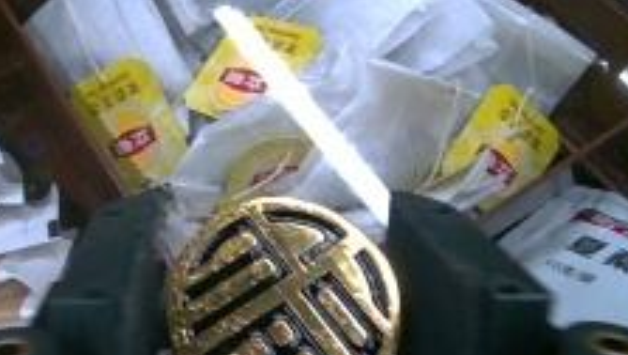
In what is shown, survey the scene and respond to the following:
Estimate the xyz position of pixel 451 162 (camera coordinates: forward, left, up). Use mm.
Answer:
(157, -33, 4)

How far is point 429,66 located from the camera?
162mm

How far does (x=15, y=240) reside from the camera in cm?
12.7

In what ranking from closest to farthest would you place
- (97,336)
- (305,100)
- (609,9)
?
(97,336) < (305,100) < (609,9)

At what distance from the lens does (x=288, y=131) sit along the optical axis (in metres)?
0.14

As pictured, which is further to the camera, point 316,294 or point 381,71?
point 381,71

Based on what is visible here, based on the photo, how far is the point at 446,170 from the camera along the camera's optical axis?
155 millimetres

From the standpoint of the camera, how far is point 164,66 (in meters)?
0.16

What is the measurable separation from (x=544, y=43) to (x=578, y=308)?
0.07 metres

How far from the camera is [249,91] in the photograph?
15.2 centimetres

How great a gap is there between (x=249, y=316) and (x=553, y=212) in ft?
0.37

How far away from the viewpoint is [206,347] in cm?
8.4

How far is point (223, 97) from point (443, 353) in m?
0.09

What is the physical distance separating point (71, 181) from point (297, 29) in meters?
0.07

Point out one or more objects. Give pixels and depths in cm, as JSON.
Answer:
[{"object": "tea bags", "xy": [356, 43], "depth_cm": 15.0}, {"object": "gold round knob", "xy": [285, 314], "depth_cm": 8.7}]

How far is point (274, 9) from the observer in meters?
0.17

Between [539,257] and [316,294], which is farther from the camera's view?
[539,257]

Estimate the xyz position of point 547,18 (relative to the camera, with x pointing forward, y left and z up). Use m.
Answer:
(0.176, -0.061, 0.042)
